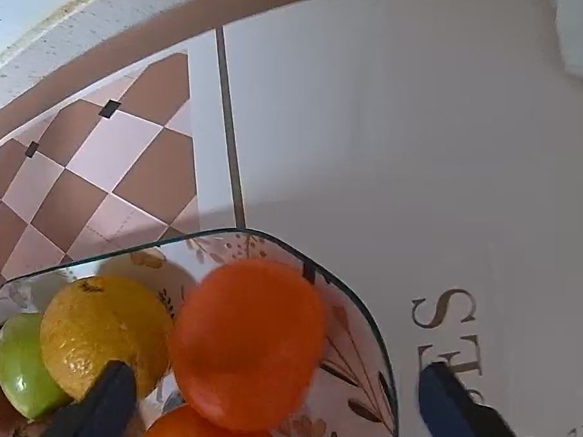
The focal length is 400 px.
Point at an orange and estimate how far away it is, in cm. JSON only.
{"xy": [247, 336], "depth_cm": 12.8}
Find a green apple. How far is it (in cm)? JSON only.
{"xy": [23, 377], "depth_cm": 16.4}
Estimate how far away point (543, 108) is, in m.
0.151
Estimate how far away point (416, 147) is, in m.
0.170
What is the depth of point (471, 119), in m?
0.162
